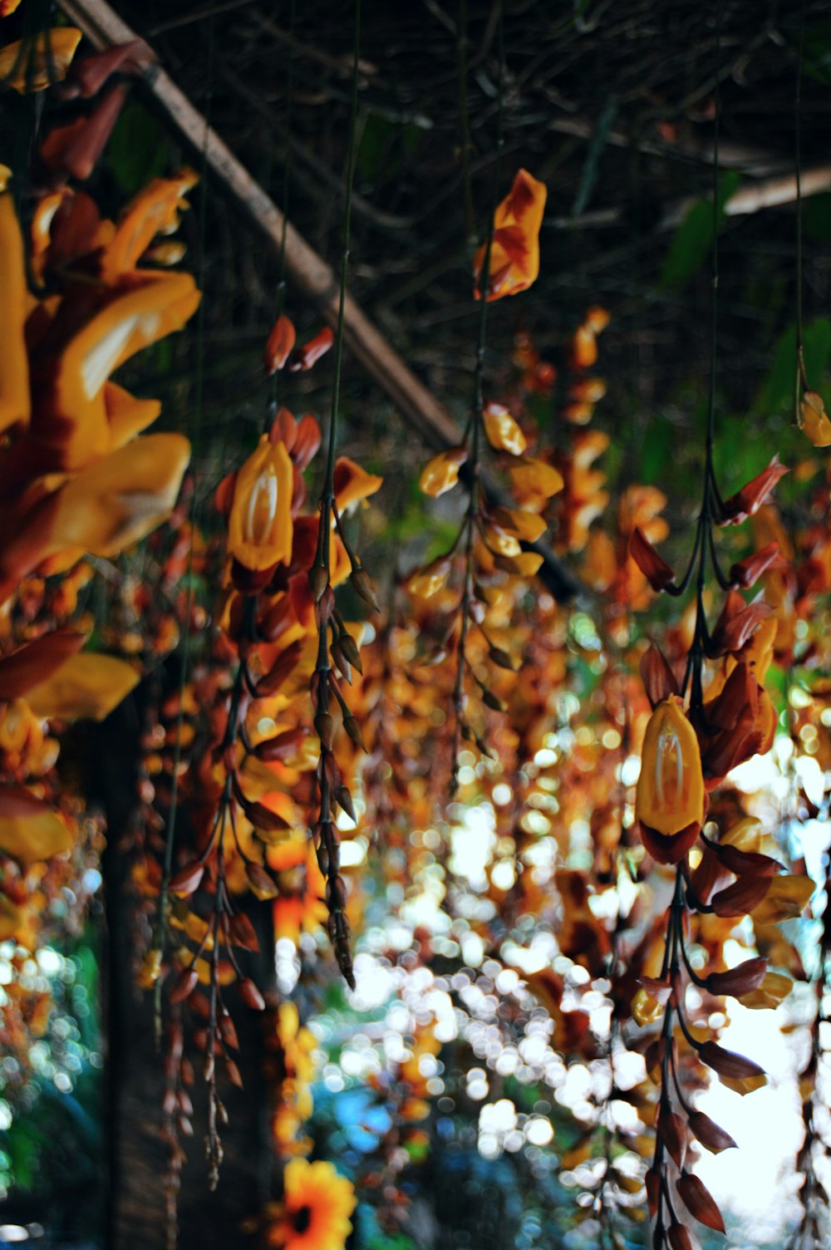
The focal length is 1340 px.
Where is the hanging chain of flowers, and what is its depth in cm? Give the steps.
Pixel: (508, 441)
Endpoints: (451, 791), (501, 54)
Apparent span = sqrt((501 - 451)^2 + (791 - 54)^2) = 739 px
Actual span: about 26.7 cm
Distance = focal length * actual span / apparent span = 1340 * 26.7 / 739 = 48.4 cm
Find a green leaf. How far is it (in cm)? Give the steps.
Pixel: (696, 235)
Endpoints: (666, 285), (735, 170)
Apparent span = sqrt((735 - 666)^2 + (285 - 170)^2) = 134 px
Actual span: about 7.0 cm
Distance = focal length * actual span / apparent span = 1340 * 7.0 / 134 = 70.0 cm
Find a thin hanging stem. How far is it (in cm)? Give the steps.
Pixel: (191, 520)
Endpoints: (154, 1031), (206, 62)
Apparent span = sqrt((206 - 154)^2 + (1031 - 62)^2) = 970 px
Actual span: about 34.7 cm
Distance = focal length * actual span / apparent span = 1340 * 34.7 / 970 = 47.9 cm
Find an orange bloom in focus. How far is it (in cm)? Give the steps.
Pixel: (670, 784)
Endpoints: (669, 863), (670, 695)
Apparent span = sqrt((670 - 669)^2 + (863 - 695)^2) = 168 px
Actual span: about 4.7 cm
Distance = focal length * actual span / apparent span = 1340 * 4.7 / 168 = 37.5 cm
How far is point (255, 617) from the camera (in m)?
0.421
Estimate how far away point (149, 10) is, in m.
0.693
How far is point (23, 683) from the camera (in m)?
0.312
